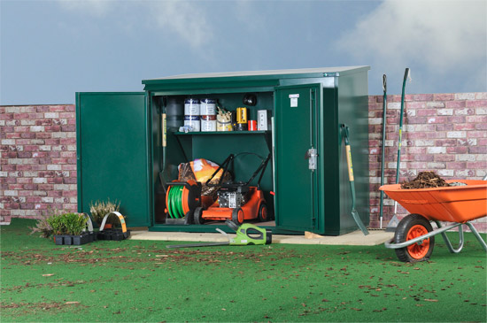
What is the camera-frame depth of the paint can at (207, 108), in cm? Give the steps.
Edges: (208, 98), (208, 115)
Physical span across the line of sight: about 22.1 cm
Span in pixels = 115 - 98 = 17 px
Focal length: about 640 px
Distance = focal length * physical span / span in pixels = 640 * 22.1 / 17 = 832.0 cm
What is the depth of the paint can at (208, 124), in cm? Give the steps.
Edges: (208, 115), (208, 131)
Physical span across the line of sight: about 21.8 cm
Span in pixels = 131 - 115 = 16 px
Distance = focal length * physical span / span in pixels = 640 * 21.8 / 16 = 872.0 cm
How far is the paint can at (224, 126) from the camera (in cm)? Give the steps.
Edges: (216, 126), (232, 126)
Physical span across the line of sight: about 20.9 cm
Span in pixels = 232 - 216 = 16 px
Distance = focal length * physical span / span in pixels = 640 * 20.9 / 16 = 836.0 cm
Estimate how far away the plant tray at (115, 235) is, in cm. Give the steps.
Edges: (96, 234), (130, 234)
Physical span across the line of sight: about 39.7 cm
Span in pixels = 130 - 96 = 34 px
Distance = focal length * physical span / span in pixels = 640 * 39.7 / 34 = 747.3 cm
